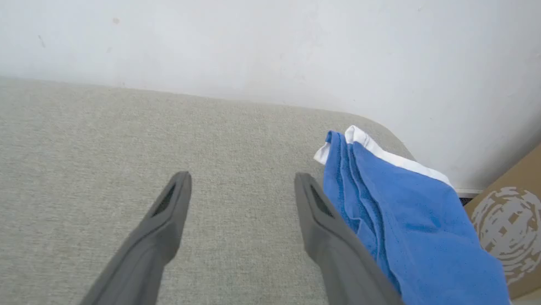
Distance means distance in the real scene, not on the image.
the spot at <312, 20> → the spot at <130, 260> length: 44.7 cm
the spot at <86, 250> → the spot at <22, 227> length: 5.1 cm
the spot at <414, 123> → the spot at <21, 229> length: 67.3 cm
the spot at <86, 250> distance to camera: 17.5 cm
